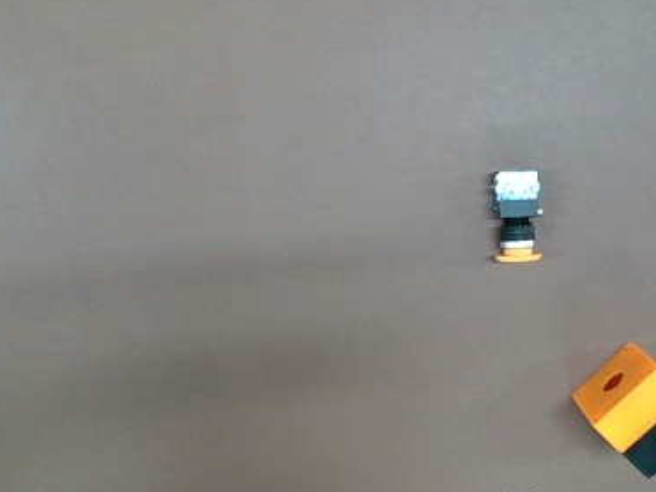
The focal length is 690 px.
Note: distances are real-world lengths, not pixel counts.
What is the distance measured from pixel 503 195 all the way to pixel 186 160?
27.9cm

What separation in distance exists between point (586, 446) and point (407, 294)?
0.22 metres

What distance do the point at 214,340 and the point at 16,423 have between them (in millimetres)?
219

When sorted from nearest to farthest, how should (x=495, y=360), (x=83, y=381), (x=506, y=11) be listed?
(x=506, y=11) < (x=495, y=360) < (x=83, y=381)

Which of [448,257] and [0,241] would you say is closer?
[448,257]

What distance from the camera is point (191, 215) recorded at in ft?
2.05

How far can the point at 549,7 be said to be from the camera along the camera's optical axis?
1.859 ft

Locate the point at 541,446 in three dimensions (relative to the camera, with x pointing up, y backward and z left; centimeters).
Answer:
(-18.5, -61.8, -19.7)

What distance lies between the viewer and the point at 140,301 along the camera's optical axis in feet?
2.10

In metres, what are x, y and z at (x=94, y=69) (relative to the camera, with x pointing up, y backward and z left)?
(0.157, -0.617, 0.207)

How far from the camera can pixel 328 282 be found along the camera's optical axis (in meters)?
0.62

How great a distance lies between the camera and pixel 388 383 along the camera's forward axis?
2.053 feet

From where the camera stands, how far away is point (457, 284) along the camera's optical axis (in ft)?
1.99

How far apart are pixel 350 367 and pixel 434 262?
123 mm

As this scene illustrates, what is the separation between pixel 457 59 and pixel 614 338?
28.1 cm

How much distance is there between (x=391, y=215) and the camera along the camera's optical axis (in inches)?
23.80

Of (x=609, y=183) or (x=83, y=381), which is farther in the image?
(x=83, y=381)

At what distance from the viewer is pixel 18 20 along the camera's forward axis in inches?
24.34

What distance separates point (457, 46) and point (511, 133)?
3.43 inches

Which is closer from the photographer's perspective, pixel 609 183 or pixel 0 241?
pixel 609 183

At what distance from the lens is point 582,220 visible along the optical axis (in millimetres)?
587

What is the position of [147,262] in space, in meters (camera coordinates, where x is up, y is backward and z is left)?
(-0.016, -0.635, 0.165)

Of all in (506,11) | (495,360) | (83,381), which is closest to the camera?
(506,11)
